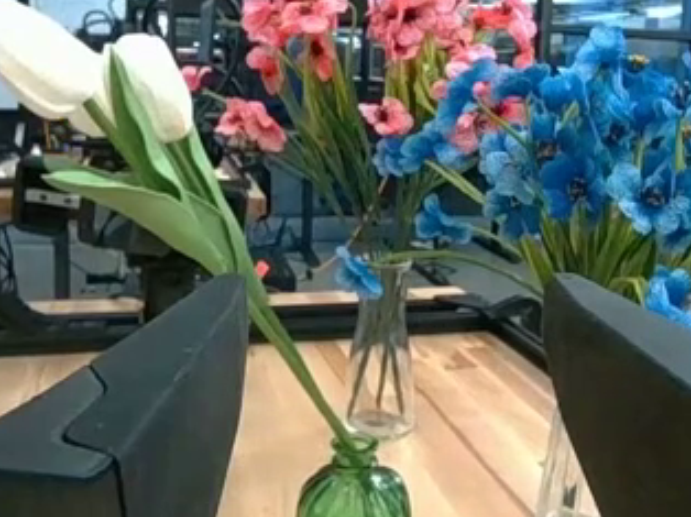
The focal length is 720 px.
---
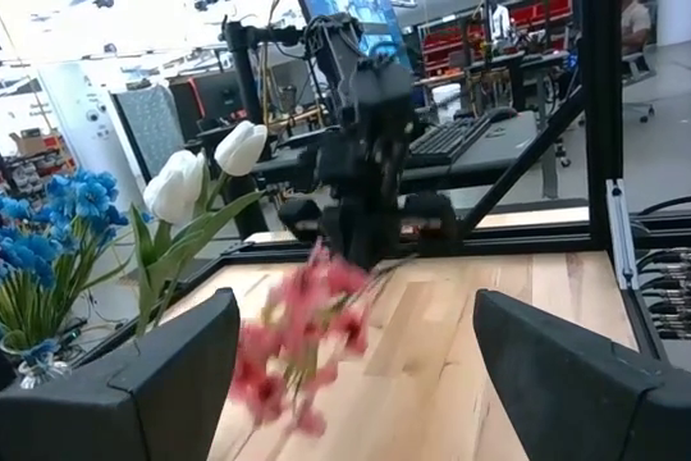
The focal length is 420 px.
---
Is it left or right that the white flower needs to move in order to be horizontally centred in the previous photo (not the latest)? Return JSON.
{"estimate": "right"}
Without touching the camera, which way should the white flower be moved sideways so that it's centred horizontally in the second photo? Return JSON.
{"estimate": "right"}
